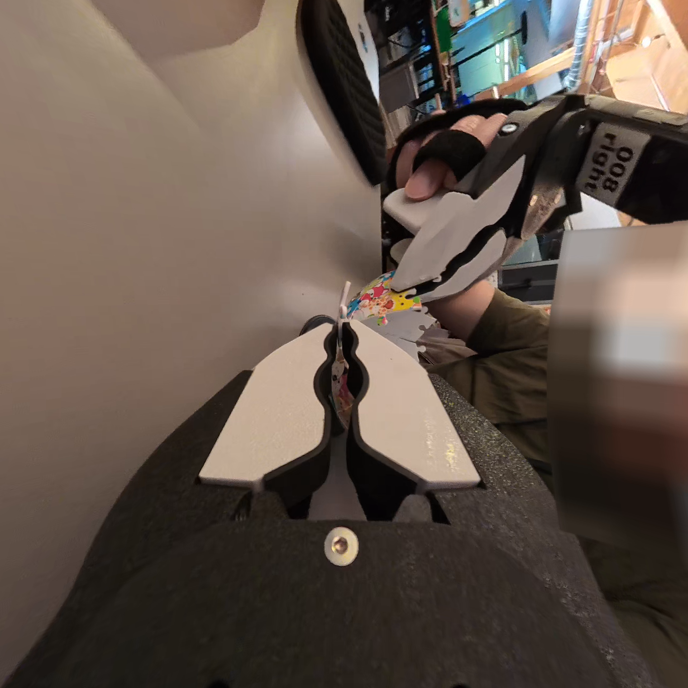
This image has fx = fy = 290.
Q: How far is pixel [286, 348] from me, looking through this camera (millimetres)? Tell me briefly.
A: Estimated at 106mm.
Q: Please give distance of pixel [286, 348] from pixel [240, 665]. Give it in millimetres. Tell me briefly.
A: Best guess: 80mm.
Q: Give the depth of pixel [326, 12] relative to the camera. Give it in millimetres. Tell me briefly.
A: It's 270mm away.
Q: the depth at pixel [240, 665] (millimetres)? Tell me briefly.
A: Pixel [240, 665] sits about 38mm away.
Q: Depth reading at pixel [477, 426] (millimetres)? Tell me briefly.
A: 77mm, roughly.
